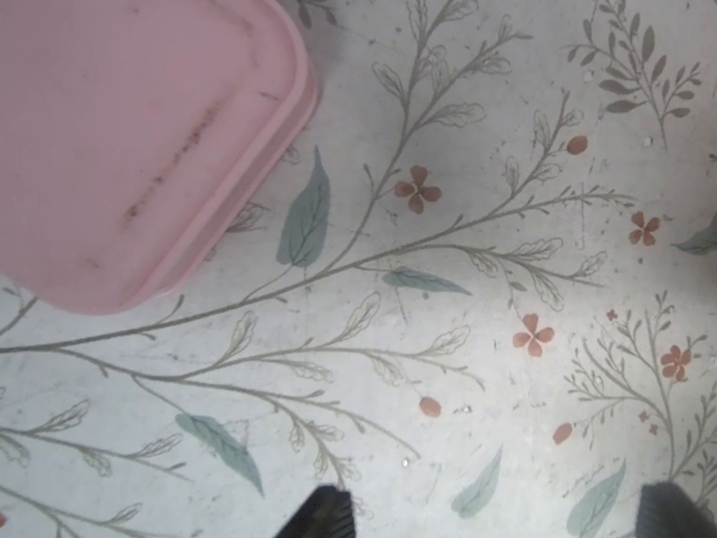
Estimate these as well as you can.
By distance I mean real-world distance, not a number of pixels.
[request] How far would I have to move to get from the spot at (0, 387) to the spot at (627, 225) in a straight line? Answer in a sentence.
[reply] A string stretched from the spot at (0, 387) to the spot at (627, 225) would measure 19.9 centimeters.
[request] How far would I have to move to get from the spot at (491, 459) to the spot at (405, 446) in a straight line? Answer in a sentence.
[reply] A string stretched from the spot at (491, 459) to the spot at (405, 446) would measure 3.1 centimeters.
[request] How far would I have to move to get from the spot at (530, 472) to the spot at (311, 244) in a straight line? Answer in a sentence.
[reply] A string stretched from the spot at (530, 472) to the spot at (311, 244) would measure 10.6 centimeters.
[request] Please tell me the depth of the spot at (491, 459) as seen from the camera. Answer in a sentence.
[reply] The estimated depth of the spot at (491, 459) from the camera is 16.9 centimeters.
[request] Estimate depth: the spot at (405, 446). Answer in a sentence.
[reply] The spot at (405, 446) is at a depth of 17.0 centimeters.
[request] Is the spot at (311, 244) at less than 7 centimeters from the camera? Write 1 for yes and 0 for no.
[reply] 0
